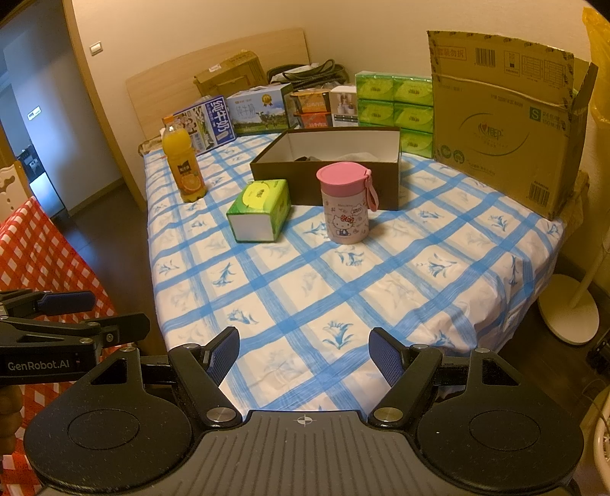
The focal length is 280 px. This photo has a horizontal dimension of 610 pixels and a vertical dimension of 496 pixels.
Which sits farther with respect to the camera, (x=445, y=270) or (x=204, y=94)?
(x=204, y=94)

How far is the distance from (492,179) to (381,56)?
1153 millimetres

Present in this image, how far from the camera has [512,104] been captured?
0.427 metres

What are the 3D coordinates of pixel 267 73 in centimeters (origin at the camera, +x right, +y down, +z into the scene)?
(-25.4, -133.8, 167.6)

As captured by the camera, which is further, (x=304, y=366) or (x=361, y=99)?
(x=361, y=99)

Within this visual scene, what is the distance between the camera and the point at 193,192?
80.3 centimetres

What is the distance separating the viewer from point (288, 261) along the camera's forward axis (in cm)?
54.7

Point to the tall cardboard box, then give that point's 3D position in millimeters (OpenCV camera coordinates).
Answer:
(507, 118), at (459, -327, 461)

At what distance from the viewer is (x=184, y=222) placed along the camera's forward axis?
731mm

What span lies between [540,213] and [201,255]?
80.8cm

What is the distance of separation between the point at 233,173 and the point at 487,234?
30.15 inches

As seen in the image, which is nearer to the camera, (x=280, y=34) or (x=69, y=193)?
(x=280, y=34)

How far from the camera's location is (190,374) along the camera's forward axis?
73 mm

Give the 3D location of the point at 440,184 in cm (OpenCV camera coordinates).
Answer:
(34.9, -20.3, 65.5)

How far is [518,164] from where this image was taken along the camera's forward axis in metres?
0.500

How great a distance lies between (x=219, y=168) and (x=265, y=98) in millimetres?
384

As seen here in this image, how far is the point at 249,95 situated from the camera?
3.469 ft

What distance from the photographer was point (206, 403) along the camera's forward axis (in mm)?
61
